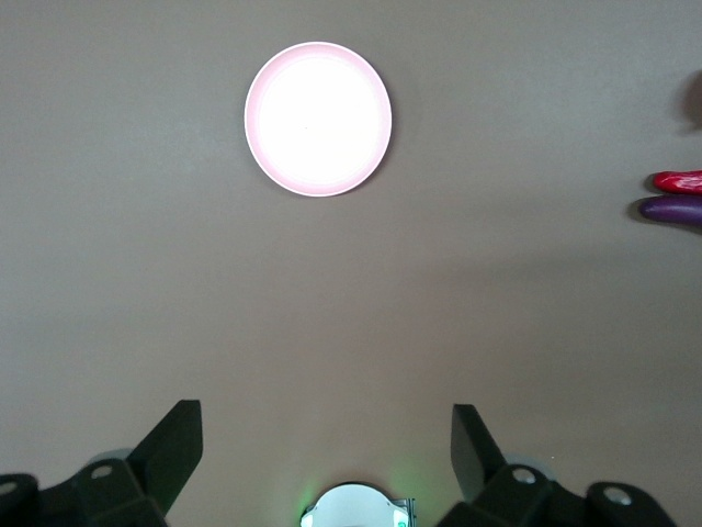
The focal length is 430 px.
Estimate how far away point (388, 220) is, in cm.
62.4
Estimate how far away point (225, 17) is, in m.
0.564
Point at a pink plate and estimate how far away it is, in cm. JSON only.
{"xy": [318, 118], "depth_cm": 58.6}
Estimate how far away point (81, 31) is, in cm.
57.4
